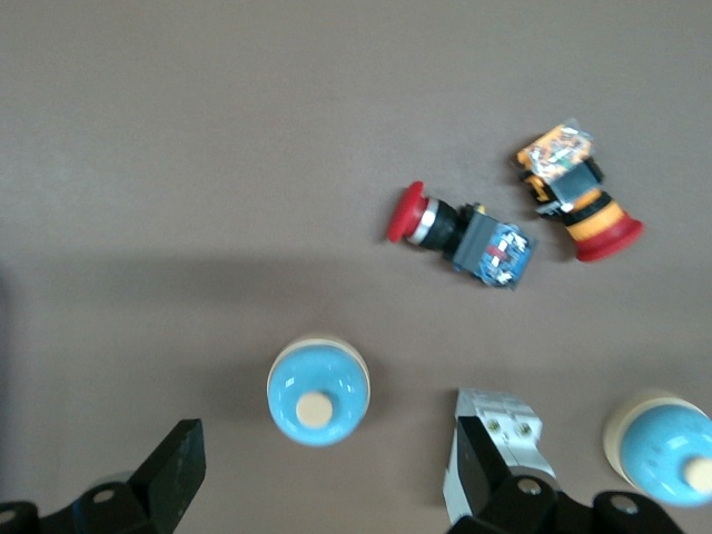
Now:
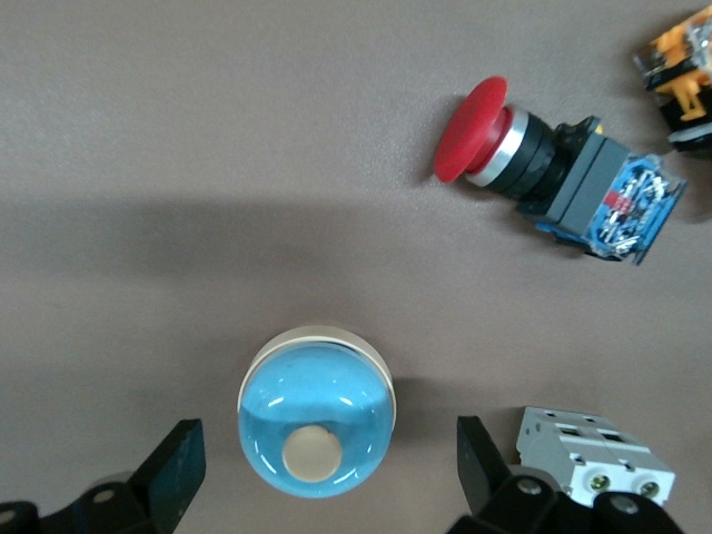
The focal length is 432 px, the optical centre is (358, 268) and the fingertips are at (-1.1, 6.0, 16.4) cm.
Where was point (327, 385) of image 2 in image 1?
[324, 369]
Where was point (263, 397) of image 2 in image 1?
[283, 377]
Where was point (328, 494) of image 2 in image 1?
[325, 439]
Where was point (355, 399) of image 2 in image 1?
[342, 378]
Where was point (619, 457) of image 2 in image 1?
[508, 412]
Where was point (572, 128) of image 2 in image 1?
[470, 207]
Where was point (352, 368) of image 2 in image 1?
[340, 359]
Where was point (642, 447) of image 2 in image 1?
[527, 409]
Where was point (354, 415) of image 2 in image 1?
[341, 387]
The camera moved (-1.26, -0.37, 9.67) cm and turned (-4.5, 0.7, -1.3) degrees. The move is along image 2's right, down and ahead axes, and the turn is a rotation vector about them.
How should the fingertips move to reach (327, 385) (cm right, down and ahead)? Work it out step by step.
Match in image 1: (324, 369)
Lens distortion: small
Corrected for the turn = (324, 369) rotated by (4.5, -0.7, 1.3) degrees = (317, 333)
Parallax in y = 333 - 385 = -52 px
Pixels from centre = 333 - 268 = 65 px
Depth = (focal length · move down - pixels from centre · move ahead) / parallax = (432 · (-0.37) - 65 · 9.67) / (-52) = (-159.84 - 628.55) / (-52) = -788.39 / (-52) = 15.2 cm
Right of the camera = (x - centre x) · depth / focal length = (327 - 358) · 15.2 / 432 = -1.1 cm
Down from the camera = (y - centre y) · depth / focal length = (385 - 268) · 15.2 / 432 = 4.1 cm
Offset = (right, down, depth) - fingertips = (-1.1, 4.1, 15.2) - (-1.1, 6.0, 16.4) = (0.0, -1.9, -1.2) cm
Between the fingers? no
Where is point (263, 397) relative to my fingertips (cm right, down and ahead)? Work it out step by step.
Match in image 1: (283, 377)
Lens distortion: small
Corrected for the turn = (283, 377) rotated by (4.5, -0.7, 1.3) degrees = (277, 340)
Parallax in y = 340 - 397 = -57 px
Pixels from centre = 340 - 268 = 72 px
Depth = (focal length · move down - pixels from centre · move ahead) / parallax = (432 · (-0.37) - 72 · 9.67) / (-57) = (-159.84 - 696.24) / (-57) = -856.08 / (-57) = 15.0 cm
Right of the camera = (x - centre x) · depth / focal length = (263 - 358) · 15.0 / 432 = -3.3 cm
Down from the camera = (y - centre y) · depth / focal length = (397 - 268) · 15.0 / 432 = 4.5 cm
Offset = (right, down, depth) - fingertips = (-3.3, 4.5, 15.0) - (-1.1, 6.0, 16.4) = (-2.2, -1.5, -1.4) cm
Between the fingers? maybe
